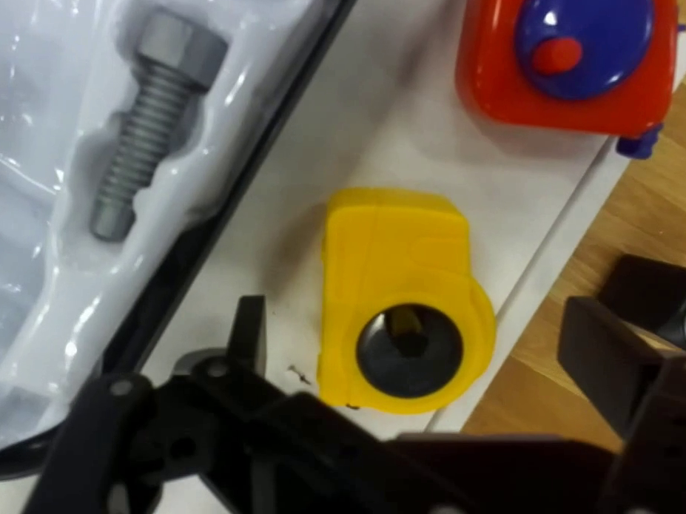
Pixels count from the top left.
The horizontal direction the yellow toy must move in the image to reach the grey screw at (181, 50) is left.
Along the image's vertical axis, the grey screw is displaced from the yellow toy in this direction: up.
